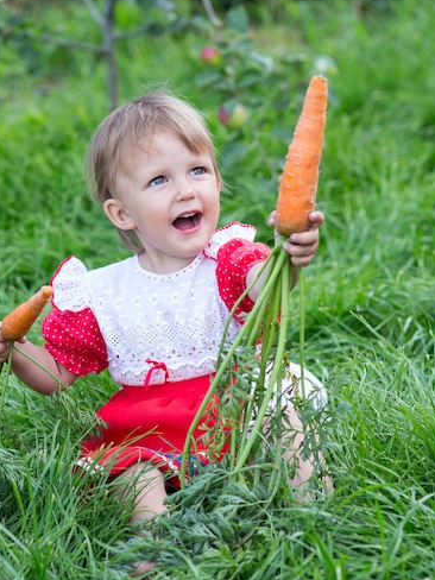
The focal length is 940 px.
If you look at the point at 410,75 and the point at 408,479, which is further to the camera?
the point at 410,75

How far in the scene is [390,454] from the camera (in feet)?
6.87

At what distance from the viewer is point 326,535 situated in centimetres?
183

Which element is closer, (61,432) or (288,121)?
(61,432)

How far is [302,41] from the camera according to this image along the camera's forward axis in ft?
18.8

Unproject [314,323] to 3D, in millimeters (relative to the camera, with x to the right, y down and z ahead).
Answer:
(302, 106, 2915)

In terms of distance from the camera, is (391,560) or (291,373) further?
(291,373)

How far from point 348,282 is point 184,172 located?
1034 millimetres

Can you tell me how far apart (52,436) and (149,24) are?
2368mm

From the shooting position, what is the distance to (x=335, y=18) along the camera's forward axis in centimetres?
571

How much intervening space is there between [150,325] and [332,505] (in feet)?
1.96

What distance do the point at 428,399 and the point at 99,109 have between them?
2.64 metres

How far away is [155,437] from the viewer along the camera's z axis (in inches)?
85.2

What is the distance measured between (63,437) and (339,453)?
0.64m

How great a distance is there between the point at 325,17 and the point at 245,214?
2.96 metres

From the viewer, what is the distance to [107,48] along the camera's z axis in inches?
164

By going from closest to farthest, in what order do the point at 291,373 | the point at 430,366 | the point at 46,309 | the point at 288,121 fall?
the point at 291,373, the point at 430,366, the point at 46,309, the point at 288,121

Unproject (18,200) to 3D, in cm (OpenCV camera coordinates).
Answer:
(-79, -35, 373)

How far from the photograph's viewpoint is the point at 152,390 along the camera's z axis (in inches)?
87.1

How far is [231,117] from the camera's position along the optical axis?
3.59 metres

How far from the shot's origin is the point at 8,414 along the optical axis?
2357mm

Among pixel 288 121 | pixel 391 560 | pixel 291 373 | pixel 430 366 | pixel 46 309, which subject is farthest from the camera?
pixel 288 121

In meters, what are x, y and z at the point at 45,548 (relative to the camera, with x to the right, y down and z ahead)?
(-0.34, 0.51, 1.84)
